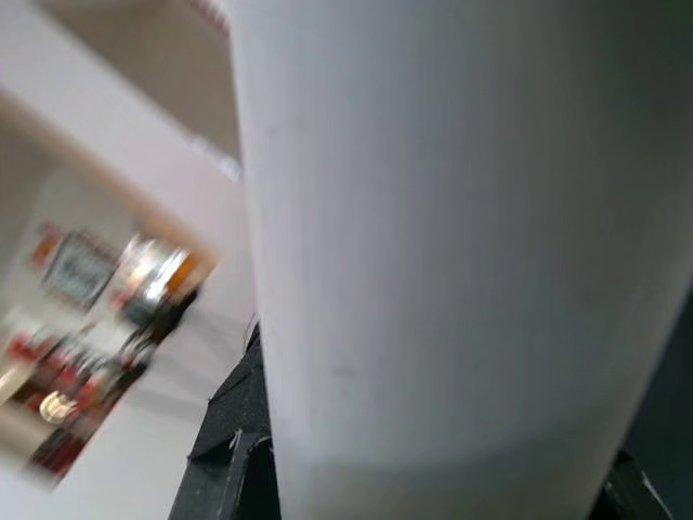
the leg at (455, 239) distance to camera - 0.042 metres
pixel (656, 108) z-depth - 0.040 metres
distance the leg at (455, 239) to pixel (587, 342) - 0.021 metres
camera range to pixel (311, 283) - 0.050 metres
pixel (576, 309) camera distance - 0.045 metres
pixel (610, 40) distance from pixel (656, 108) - 0.008 metres
